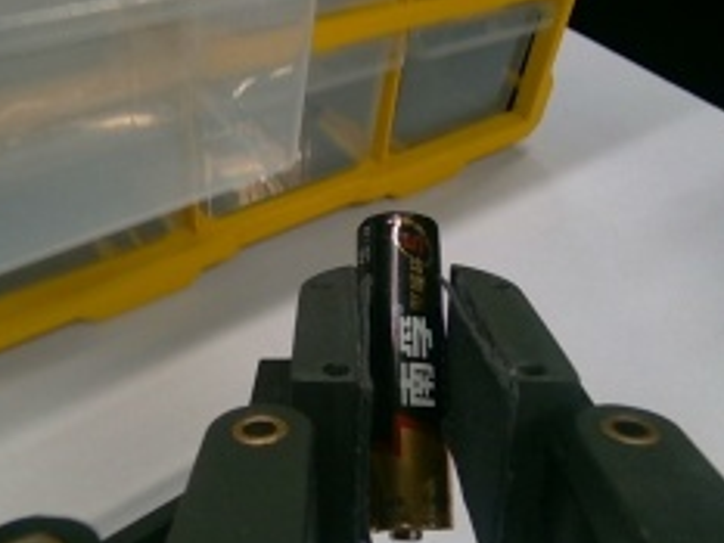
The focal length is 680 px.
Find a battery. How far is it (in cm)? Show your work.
Pixel: (399, 262)
Edges: (397, 212), (413, 537)
Apparent span = sqrt((413 - 397)^2 + (537 - 212)^2) = 325 px
Real span: about 4.6 cm
Depth = focal length * real span / apparent span = 680 * 4.6 / 325 = 9.6 cm
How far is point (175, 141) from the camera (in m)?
0.19
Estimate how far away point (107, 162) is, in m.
0.18
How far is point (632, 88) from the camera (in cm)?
54.9
